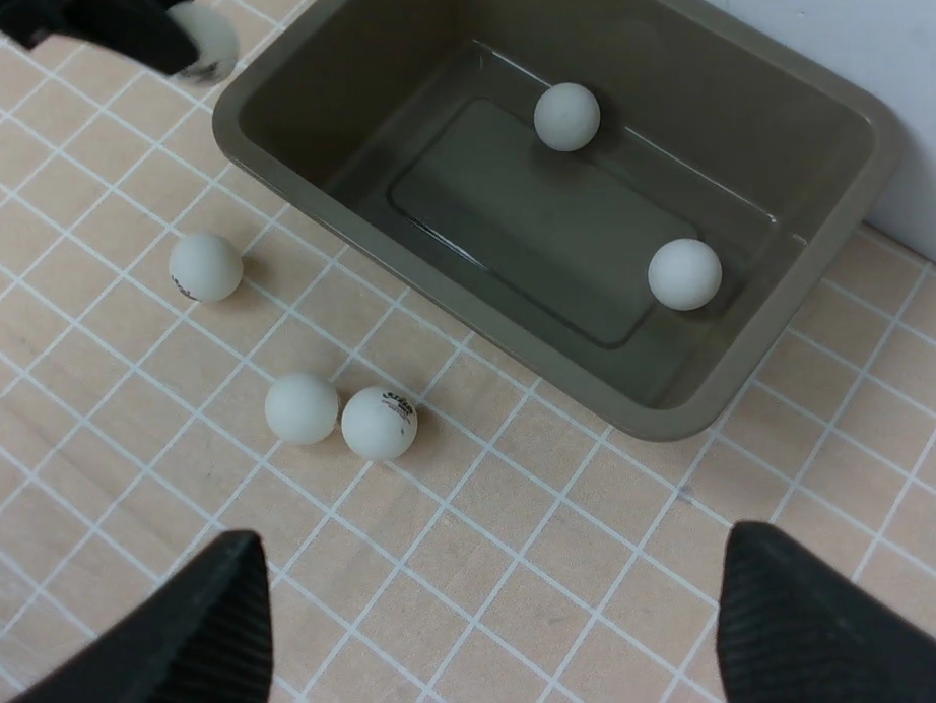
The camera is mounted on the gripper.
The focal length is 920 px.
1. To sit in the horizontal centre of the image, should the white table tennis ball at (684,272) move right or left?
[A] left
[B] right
[A]
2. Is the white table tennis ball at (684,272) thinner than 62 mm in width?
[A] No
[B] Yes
[B]
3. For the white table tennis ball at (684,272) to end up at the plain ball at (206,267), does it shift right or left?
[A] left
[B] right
[A]
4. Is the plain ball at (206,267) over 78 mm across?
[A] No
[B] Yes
[A]
